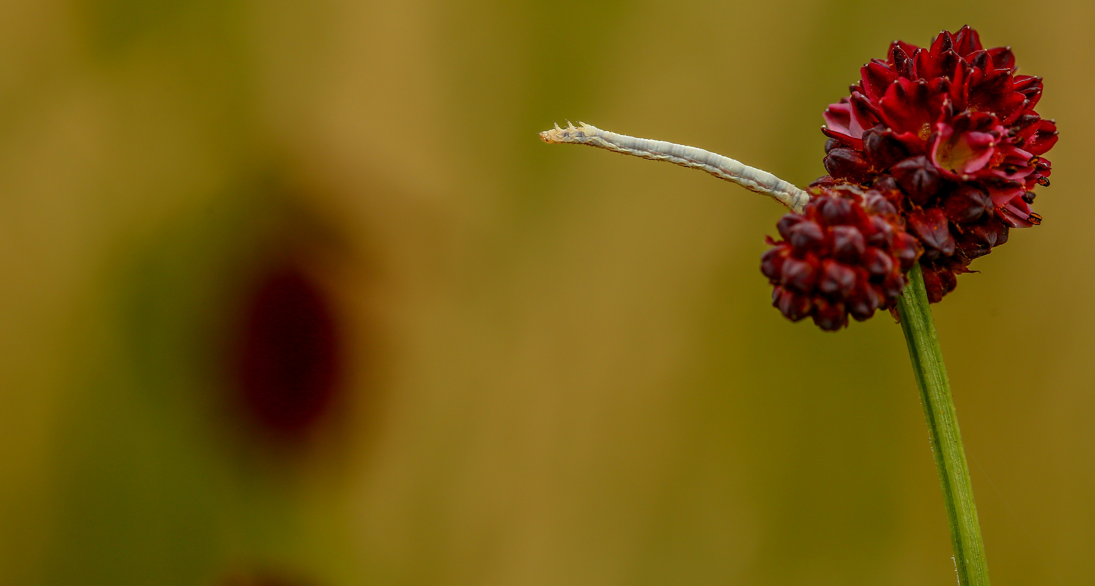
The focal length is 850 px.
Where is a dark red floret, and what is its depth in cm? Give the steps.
Location: (943, 151)
Edges: (941, 33), (945, 294)
Size in the image = sqrt((945 - 941)^2 + (294 - 33)^2) = 261 px
True size: about 1.4 cm
Distance = focal length * true size / size in the image = 850 * 1.4 / 261 = 4.6 cm
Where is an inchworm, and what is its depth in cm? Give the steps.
Location: (682, 159)
Edges: (540, 133), (809, 196)
Size in the image = sqrt((809 - 540)^2 + (196 - 133)^2) = 276 px
True size: about 1.7 cm
Distance = focal length * true size / size in the image = 850 * 1.7 / 276 = 5.2 cm
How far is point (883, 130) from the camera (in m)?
0.046
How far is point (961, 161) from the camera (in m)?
0.046
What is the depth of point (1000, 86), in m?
0.047
